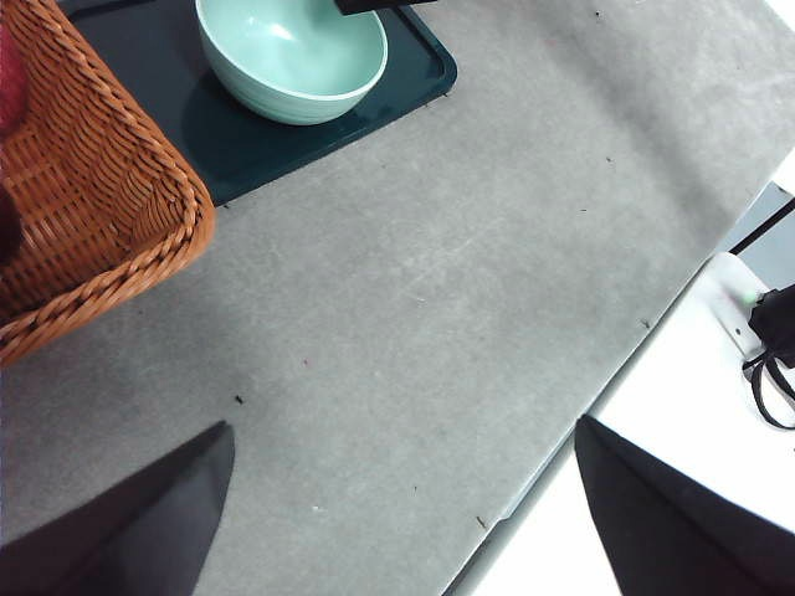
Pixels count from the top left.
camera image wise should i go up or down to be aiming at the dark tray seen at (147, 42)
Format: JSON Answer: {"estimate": "up"}
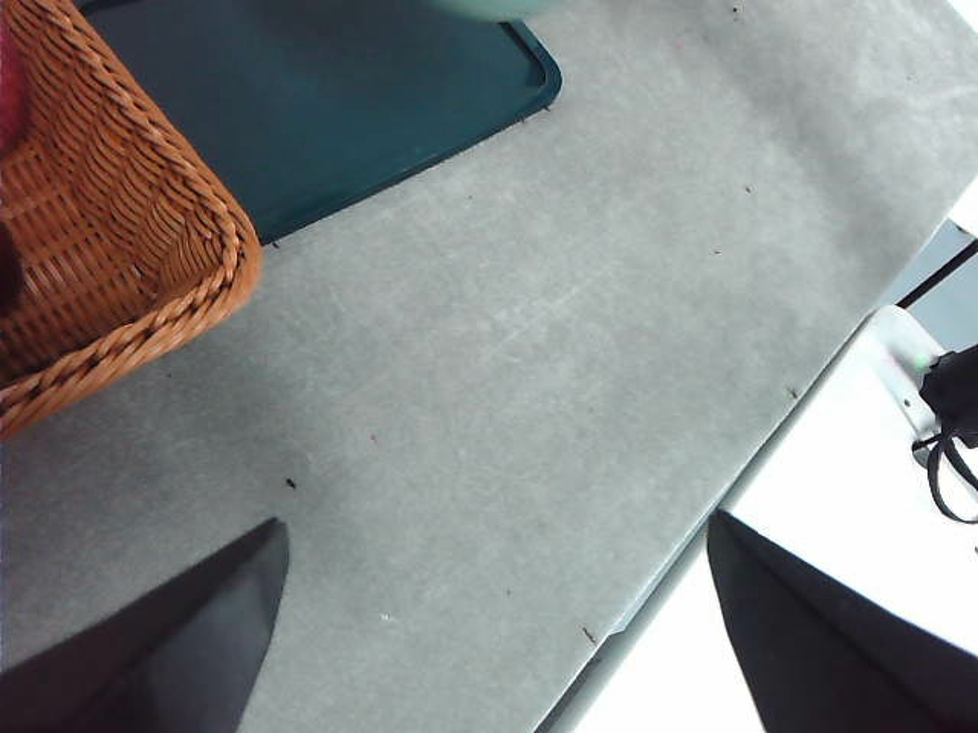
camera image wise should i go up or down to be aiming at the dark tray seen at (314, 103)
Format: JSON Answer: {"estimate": "up"}
